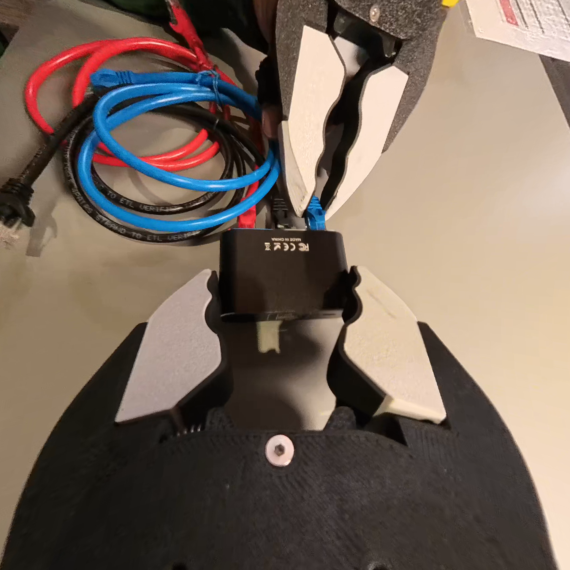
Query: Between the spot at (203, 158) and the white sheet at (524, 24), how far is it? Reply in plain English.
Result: Going straight from the white sheet at (524, 24) to the spot at (203, 158) covers 516 millimeters.
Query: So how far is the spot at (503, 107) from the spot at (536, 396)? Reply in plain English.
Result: The actual distance between the spot at (503, 107) and the spot at (536, 396) is close to 311 millimeters.
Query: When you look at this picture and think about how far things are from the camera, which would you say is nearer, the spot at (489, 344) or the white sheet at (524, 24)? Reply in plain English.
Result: The nearer to the camera, of the spot at (489, 344) and the white sheet at (524, 24), is the spot at (489, 344).
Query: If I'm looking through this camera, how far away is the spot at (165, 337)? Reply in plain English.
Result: In this image, the depth of the spot at (165, 337) is roughly 82 millimeters.
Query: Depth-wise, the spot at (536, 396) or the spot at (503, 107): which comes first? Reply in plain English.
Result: Of the spot at (503, 107) and the spot at (536, 396), the one nearer the lens is the spot at (536, 396).
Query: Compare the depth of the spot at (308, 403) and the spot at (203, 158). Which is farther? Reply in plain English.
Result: Comparing the spot at (203, 158) and the spot at (308, 403), the more distant object is the spot at (203, 158).
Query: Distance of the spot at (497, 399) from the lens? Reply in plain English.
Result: From the viewpoint of this photo, the spot at (497, 399) is 169 millimeters away.
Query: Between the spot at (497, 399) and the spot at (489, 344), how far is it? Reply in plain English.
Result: Straight-line distance, the spot at (489, 344) to the spot at (497, 399): 38 millimeters.
